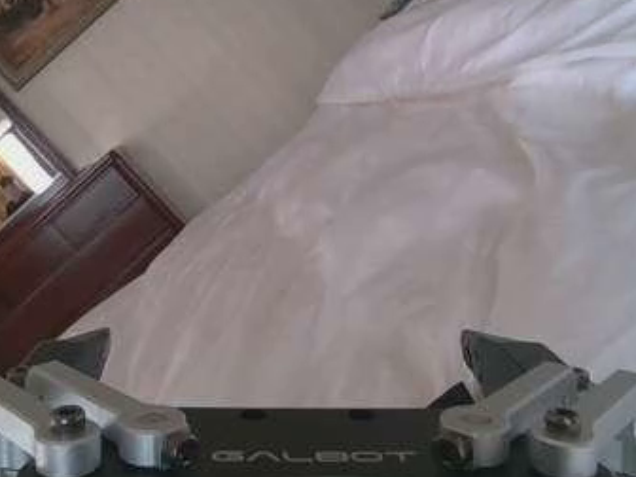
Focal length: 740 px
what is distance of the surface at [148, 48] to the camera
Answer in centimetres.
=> 343.8
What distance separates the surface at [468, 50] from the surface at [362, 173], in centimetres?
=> 21.0
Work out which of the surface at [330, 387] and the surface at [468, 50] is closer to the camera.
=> surface at [330, 387]
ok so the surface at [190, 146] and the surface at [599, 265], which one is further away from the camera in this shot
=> surface at [190, 146]
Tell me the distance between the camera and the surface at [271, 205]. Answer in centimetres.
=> 113.8
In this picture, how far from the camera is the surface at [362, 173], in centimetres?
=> 88.3
